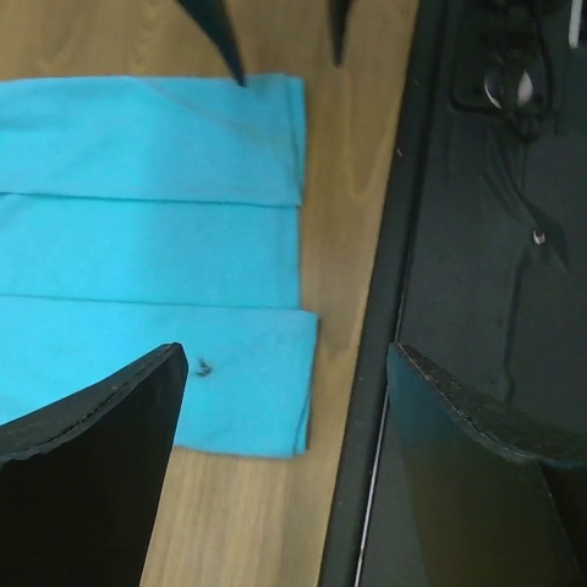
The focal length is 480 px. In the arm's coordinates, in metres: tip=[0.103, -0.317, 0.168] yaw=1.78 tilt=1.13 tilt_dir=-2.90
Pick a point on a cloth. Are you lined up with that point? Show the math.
Cloth: at (103, 219)
Going straight down, the gripper lands at: (312, 384)
Gap right in the image: about -0.140 m
Gap up in the image: about 0.111 m
Image right, in the arm's axes = (cos(yaw), sin(yaw)) = (cos(1.78), sin(1.78)) = (-0.208, 0.978)
Image up, in the arm's axes = (-sin(yaw), cos(yaw)) = (-0.978, -0.208)
Move = gap right * image right + gap up * image up = -0.140 * (-0.208, 0.978) + 0.111 * (-0.978, -0.208) = (-0.079, -0.160) m
New position = tip + move = (0.103, -0.317) + (-0.079, -0.160) = (0.024, -0.477) m
Length of the move = sqrt((-0.079)^2 + (-0.160)^2) = 0.178 m
Lined up (within 0.02 m)? 0.178 >= 0.02, so no
